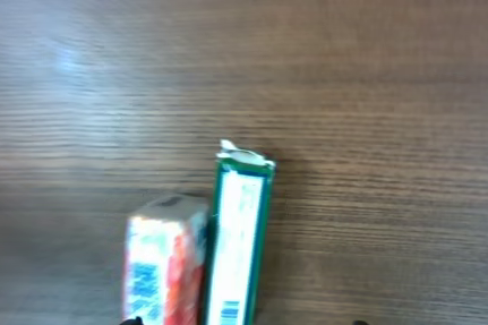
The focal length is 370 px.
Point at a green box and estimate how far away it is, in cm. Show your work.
Pixel: (245, 170)
Endpoints: (210, 249), (260, 256)
Size in pixels = √((260 - 210)² + (256 - 249)²) = 50 px
True size ≈ 2.2 cm
Distance = focal length · true size / size in pixels = 370 · 2.2 / 50 = 16.3 cm
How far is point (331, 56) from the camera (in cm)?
17.2
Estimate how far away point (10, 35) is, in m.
0.189
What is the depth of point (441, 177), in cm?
17.7
